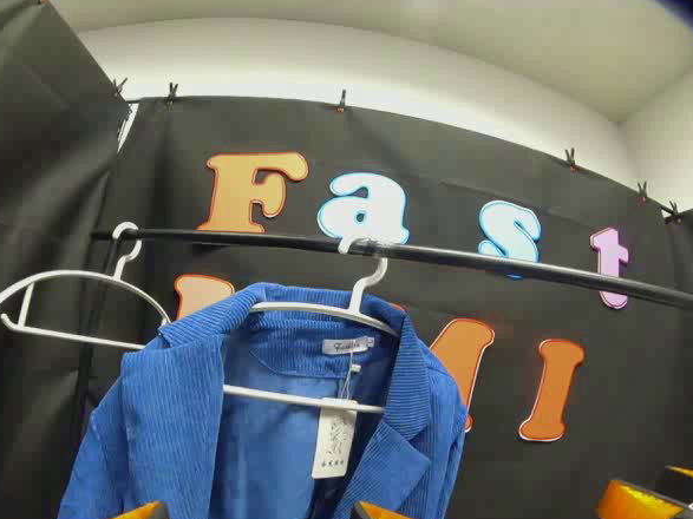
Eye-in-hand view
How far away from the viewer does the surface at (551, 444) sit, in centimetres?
Approx. 77.2 centimetres.
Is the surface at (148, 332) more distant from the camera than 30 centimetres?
Yes.
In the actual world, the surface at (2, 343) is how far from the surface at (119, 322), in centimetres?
Approx. 32.3 centimetres.
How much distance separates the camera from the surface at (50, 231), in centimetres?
Approx. 70.0 centimetres.
